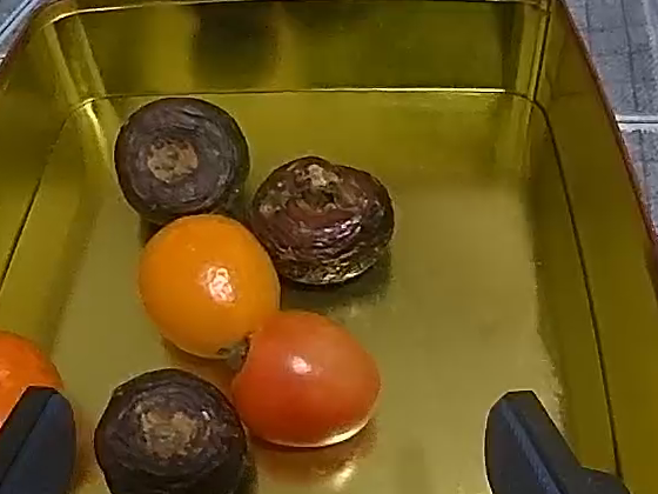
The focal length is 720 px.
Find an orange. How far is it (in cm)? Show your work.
Location: (205, 274)
Edges: (152, 319), (261, 246)
Span in the image = sqrt((261 - 152)^2 + (319 - 246)^2) = 131 px
True span: about 3.3 cm
Distance from the camera = focal length * true span / span in the image = 720 * 3.3 / 131 = 18.1 cm
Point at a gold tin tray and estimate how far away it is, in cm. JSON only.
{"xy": [524, 274], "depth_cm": 19.9}
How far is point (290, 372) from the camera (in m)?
0.156
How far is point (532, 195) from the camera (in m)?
0.218
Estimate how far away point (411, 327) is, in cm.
19.2
